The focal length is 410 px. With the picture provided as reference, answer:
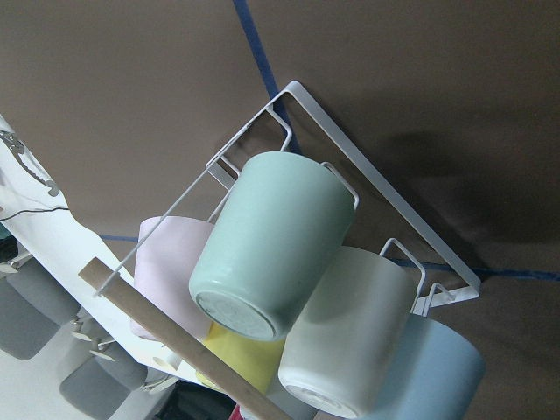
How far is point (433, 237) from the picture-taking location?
319 mm

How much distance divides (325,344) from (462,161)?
0.15m

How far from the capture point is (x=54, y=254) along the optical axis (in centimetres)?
112.9

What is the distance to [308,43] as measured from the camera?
268mm

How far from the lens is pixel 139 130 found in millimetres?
407

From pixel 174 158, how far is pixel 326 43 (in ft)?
0.69

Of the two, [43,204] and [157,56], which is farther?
[43,204]

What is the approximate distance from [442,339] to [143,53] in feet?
1.03

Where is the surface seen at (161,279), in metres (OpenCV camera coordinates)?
(-0.085, 0.048, 0.290)

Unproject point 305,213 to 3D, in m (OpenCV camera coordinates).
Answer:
(0.013, 0.000, 0.209)

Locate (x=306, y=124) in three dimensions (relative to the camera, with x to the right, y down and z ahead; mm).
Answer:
(20, -67, 310)

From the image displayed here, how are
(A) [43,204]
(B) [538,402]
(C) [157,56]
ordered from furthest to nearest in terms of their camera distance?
(A) [43,204] → (B) [538,402] → (C) [157,56]

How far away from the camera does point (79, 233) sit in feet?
3.12

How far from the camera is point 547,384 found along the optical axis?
38.9 cm

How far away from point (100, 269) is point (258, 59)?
0.18 meters

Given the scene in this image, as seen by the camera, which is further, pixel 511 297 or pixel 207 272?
pixel 511 297

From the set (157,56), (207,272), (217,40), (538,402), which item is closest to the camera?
(207,272)

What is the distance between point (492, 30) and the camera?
0.22 m

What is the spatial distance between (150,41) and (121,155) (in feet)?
0.53

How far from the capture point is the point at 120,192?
505 mm

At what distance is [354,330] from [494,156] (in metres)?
0.14

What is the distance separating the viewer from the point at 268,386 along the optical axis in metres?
0.31

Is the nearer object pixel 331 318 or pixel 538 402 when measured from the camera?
pixel 331 318
